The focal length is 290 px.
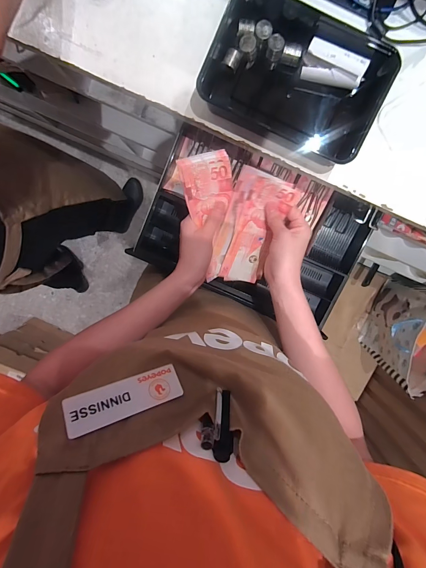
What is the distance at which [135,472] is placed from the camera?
6.72 inches

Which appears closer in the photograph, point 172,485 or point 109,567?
point 109,567

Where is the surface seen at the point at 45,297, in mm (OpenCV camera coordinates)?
(-749, 58, 1314)

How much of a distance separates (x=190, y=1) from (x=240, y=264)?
377mm

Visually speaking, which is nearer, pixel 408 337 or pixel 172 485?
pixel 172 485

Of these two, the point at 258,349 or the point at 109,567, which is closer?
the point at 109,567

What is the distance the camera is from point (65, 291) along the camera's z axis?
131.5cm

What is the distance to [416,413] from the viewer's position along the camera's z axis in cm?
93.3

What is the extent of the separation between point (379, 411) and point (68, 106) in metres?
1.424

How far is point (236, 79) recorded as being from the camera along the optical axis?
41.4cm

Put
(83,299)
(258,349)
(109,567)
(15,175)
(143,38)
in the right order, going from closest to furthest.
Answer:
(109,567) < (258,349) < (143,38) < (15,175) < (83,299)

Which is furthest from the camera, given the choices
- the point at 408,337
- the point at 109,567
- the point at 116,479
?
the point at 408,337

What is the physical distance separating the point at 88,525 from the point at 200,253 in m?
0.294

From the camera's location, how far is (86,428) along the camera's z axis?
0.180m

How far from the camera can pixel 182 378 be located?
22.0 centimetres

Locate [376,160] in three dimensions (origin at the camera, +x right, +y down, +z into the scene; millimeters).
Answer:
(245, -185, 434)

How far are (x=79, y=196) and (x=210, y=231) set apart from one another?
352 millimetres

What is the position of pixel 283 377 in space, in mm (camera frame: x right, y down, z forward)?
(57, 76, 240)

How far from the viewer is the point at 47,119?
1066 mm

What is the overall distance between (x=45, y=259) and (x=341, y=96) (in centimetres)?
64.7

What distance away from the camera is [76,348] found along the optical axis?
1.143ft

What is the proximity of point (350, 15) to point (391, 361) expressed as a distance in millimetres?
930

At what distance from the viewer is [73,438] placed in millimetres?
176
